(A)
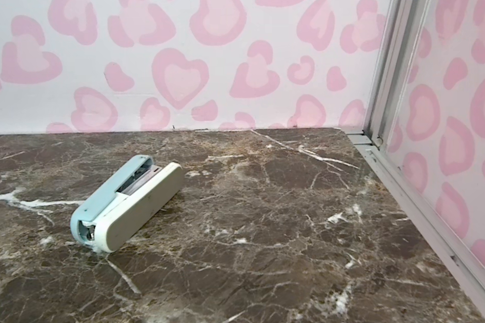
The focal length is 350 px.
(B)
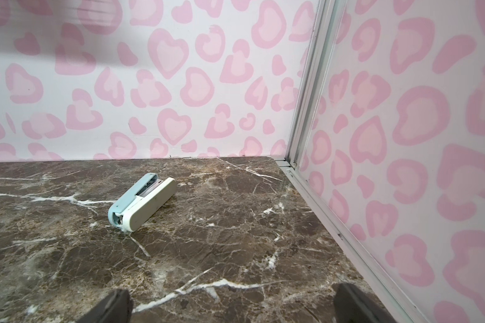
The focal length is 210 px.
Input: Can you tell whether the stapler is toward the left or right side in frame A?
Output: Left
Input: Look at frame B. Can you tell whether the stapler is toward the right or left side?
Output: Left
